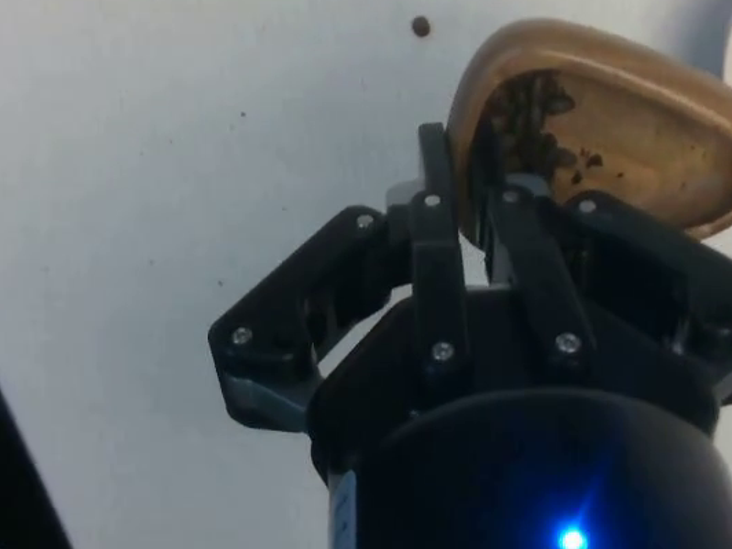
Q1. quick check: the spot at pixel (141, 132) or the spot at pixel (11, 346) closer to cam? Answer in a sentence.
A1. The closer one is the spot at pixel (141, 132).

Q2. Please report the distance between the lens and the spot at pixel (119, 319). Roughly is fine. Tell me briefly.
A2. Somewhere near 54cm.

Q3. How far do you reckon the spot at pixel (241, 275) is from the spot at pixel (128, 150)? Roughly is fine. Answer in a sentence.
A3. I'd say 10cm.

Q4. How far is the spot at pixel (128, 150) from where the picture was taken? Roughly is fine. Answer in a sentence.
A4. Its depth is about 47cm.

Q5. distance camera the spot at pixel (241, 275)
Roughly is fine. Tell me briefly.
A5. Somewhere near 51cm.

Q6. The spot at pixel (33, 362) — depth? Roughly is fine. Tell me briefly.
A6. About 57cm.

Q7. please estimate depth for the spot at pixel (215, 285)
Roughly is fine. Tell me briefly.
A7. 51cm.

Q8. I'm wondering how far the spot at pixel (33, 362) is from the spot at pixel (141, 132). Roughly is fine. Answer in a sentence.
A8. That's roughly 20cm.

